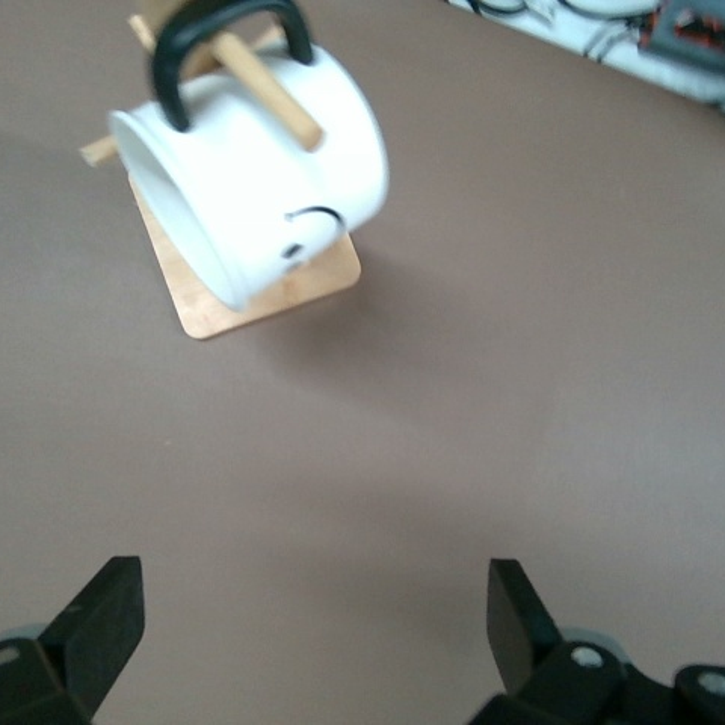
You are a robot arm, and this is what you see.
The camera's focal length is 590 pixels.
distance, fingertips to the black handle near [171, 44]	18.0 centimetres
